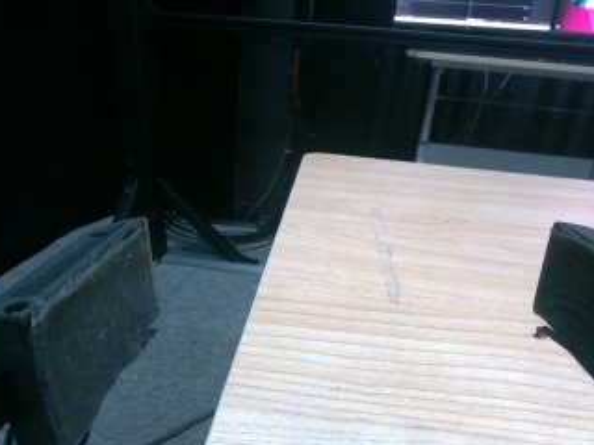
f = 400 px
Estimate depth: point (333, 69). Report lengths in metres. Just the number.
1.259
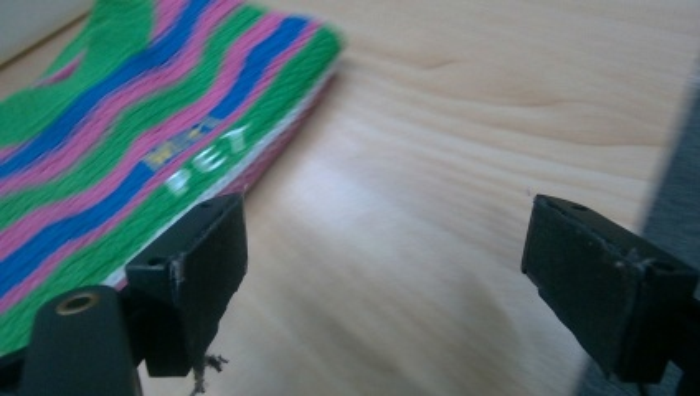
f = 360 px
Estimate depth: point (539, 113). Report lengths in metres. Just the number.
0.153
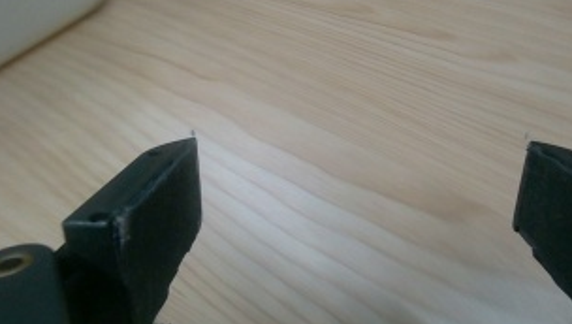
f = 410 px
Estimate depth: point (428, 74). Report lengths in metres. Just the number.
0.196
